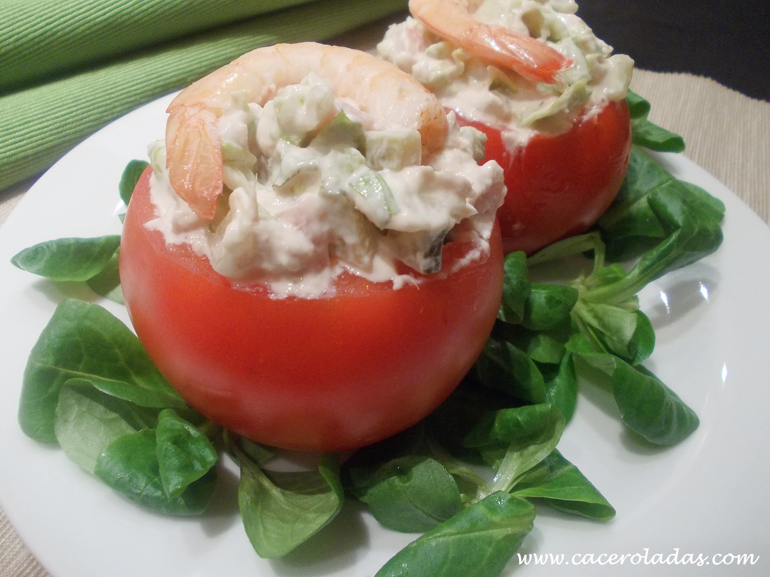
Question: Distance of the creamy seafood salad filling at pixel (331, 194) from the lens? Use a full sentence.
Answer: The depth of the creamy seafood salad filling at pixel (331, 194) is 0.164 m.

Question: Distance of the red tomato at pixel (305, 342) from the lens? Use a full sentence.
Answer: The depth of the red tomato at pixel (305, 342) is 0.169 m.

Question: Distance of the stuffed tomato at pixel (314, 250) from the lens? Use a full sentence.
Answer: The depth of the stuffed tomato at pixel (314, 250) is 0.166 m.

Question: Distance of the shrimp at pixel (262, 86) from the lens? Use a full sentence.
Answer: The depth of the shrimp at pixel (262, 86) is 0.182 m.

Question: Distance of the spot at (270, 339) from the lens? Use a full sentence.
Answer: The depth of the spot at (270, 339) is 0.169 m.

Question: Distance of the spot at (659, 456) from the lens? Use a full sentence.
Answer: The depth of the spot at (659, 456) is 0.199 m.

